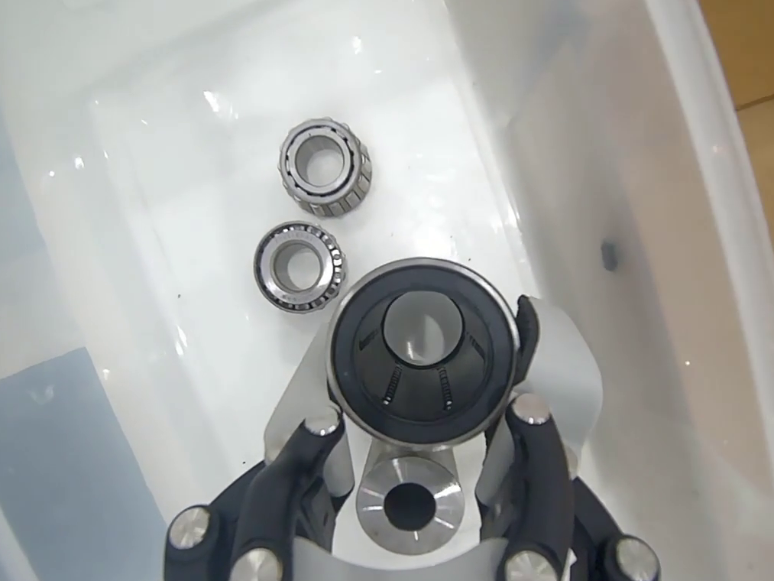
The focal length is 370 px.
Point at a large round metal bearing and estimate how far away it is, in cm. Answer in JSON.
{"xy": [325, 166], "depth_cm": 15.2}
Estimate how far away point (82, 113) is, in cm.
15.9
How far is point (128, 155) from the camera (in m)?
0.162
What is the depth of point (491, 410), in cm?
9.5
